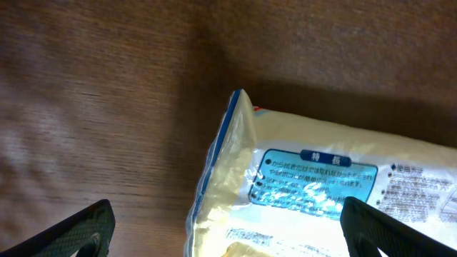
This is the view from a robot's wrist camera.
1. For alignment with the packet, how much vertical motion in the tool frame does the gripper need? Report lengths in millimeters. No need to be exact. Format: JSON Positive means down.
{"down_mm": -11}
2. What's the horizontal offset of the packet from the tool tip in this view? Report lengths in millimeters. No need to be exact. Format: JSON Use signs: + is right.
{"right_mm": 29}
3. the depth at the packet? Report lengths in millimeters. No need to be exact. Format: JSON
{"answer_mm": 108}
